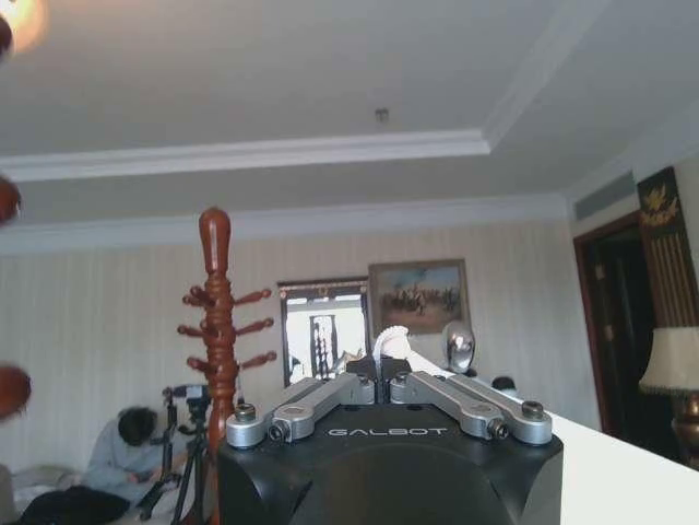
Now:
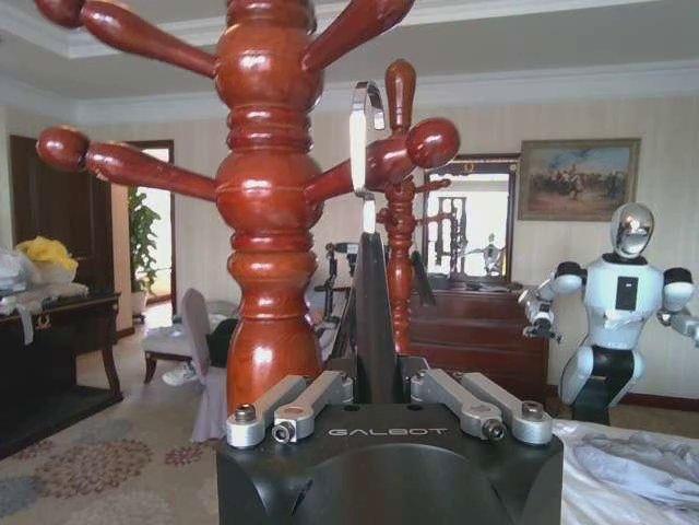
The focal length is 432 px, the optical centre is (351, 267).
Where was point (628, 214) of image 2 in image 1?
[453, 332]
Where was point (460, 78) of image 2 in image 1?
[308, 210]
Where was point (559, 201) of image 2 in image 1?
[408, 317]
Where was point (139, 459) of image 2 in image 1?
out of view
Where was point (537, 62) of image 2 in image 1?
[373, 198]
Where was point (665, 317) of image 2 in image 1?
hidden
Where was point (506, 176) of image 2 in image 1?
[358, 297]
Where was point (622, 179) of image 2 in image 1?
[456, 295]
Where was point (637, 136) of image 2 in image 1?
[461, 257]
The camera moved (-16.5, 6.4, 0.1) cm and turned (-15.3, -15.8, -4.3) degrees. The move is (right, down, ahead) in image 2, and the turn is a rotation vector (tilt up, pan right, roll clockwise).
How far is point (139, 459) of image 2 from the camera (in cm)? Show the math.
Match in image 1: out of view, so can't triangulate
Depth by eye ≈ 236.9 cm
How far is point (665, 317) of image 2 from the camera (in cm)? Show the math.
Match in image 1: hidden, so can't triangulate
Depth by eye ≈ 198.9 cm
